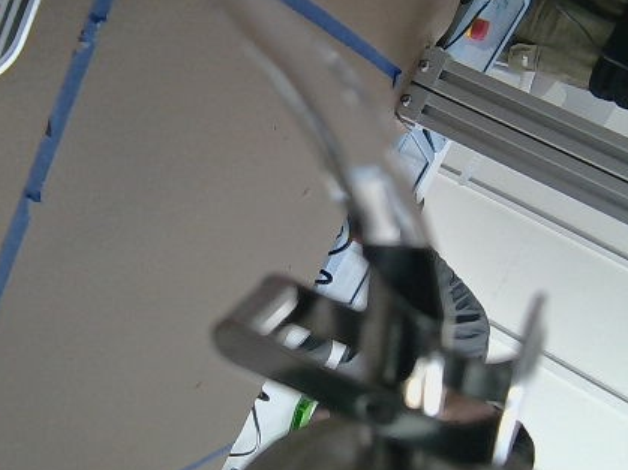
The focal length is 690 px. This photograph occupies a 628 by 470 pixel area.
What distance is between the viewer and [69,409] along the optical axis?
0.408 metres

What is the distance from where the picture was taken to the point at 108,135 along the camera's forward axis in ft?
1.050

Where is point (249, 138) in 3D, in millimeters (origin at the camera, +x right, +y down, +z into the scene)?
(-40, -60, 435)

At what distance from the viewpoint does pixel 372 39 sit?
0.521 meters

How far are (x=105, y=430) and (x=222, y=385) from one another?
16.0 centimetres

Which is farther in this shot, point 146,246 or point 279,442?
point 146,246

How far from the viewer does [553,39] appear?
1526mm

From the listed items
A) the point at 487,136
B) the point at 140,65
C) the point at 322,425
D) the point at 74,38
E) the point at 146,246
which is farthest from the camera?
the point at 487,136

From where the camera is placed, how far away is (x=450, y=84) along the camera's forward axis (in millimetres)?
597

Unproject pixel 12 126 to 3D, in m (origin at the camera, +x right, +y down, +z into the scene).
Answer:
(-0.117, -0.042, 0.269)

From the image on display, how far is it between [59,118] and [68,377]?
0.548ft

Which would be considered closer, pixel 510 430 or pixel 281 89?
pixel 510 430

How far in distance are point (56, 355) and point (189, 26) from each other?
0.611 feet

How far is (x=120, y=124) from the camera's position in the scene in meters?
0.324

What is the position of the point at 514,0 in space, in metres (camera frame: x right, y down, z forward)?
(0.307, -0.359, 1.078)

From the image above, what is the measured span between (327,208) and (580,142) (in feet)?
0.705

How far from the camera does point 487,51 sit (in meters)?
1.083

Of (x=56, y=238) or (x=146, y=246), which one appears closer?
(x=56, y=238)

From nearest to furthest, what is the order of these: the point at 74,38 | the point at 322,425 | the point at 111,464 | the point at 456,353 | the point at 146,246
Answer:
1. the point at 456,353
2. the point at 322,425
3. the point at 74,38
4. the point at 146,246
5. the point at 111,464

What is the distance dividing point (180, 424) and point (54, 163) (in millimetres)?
329

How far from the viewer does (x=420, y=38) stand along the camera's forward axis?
59.8cm

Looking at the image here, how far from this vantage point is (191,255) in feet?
1.456

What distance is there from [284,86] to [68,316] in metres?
0.181
